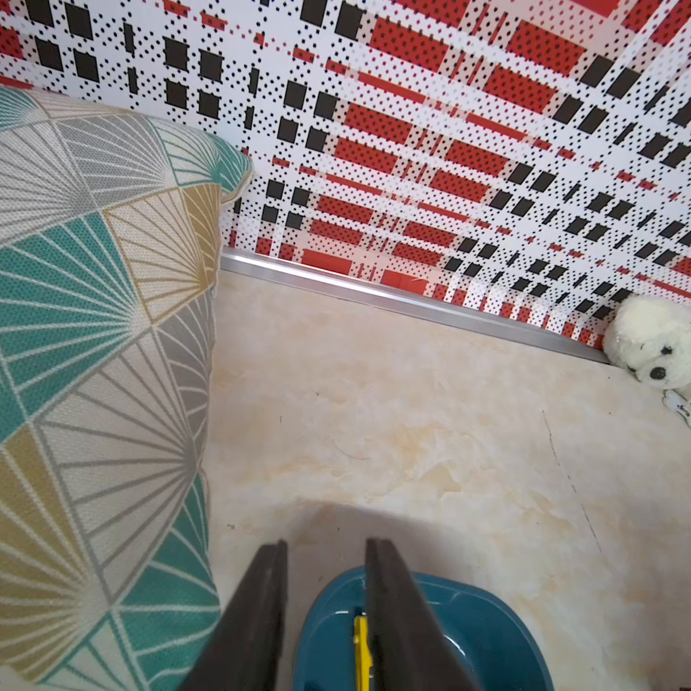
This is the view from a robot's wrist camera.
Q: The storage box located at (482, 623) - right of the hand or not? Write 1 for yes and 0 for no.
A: 1
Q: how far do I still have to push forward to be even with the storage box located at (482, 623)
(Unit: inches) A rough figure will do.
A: 4 in or so.
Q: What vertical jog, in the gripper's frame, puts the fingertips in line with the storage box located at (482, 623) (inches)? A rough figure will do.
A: A correction of 8 in down.
